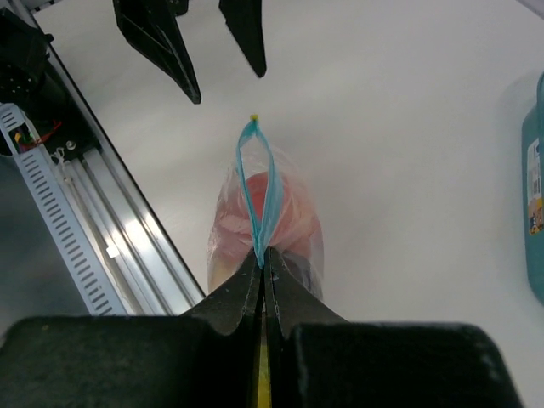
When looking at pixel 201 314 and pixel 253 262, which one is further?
pixel 253 262

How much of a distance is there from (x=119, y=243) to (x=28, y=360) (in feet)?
1.493

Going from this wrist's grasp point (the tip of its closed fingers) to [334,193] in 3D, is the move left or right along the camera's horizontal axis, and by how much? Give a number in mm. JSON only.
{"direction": "right", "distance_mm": 90}

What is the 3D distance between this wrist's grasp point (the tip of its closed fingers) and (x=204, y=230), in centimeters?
31.2

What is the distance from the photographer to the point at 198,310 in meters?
0.079

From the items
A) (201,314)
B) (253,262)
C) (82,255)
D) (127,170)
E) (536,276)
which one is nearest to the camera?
(201,314)

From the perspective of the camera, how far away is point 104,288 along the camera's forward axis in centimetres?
42.7

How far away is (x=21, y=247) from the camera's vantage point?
1.476 ft

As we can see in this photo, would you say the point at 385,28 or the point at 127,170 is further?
the point at 385,28

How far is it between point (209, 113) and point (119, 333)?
51.1 cm

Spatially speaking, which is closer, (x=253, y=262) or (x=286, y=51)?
(x=253, y=262)

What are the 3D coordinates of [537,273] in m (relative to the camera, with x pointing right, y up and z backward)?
(0.316, -0.079, -0.391)

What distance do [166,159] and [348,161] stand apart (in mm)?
265

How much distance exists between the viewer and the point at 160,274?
16.96 inches

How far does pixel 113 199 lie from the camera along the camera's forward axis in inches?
18.46

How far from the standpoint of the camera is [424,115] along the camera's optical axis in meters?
0.497

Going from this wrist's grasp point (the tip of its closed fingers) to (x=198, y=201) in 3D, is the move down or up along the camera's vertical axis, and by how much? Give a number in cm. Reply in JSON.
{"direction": "up", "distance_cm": 2.8}

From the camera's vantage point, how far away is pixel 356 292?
1.358ft

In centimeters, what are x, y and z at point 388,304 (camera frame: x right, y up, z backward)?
(14.4, -12.0, -40.7)

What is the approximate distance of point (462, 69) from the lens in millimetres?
524

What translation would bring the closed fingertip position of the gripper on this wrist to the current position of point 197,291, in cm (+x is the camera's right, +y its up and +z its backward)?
(-9.0, -8.8, -27.3)

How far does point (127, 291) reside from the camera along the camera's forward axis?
16.72 inches

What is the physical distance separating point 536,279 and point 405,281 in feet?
0.499

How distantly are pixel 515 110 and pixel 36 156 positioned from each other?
0.723 meters

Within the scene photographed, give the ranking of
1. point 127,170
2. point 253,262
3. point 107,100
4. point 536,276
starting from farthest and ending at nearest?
point 107,100, point 127,170, point 536,276, point 253,262

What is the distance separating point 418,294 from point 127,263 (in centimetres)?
37.5

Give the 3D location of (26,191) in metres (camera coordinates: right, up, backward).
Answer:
(-0.357, 0.022, -0.479)
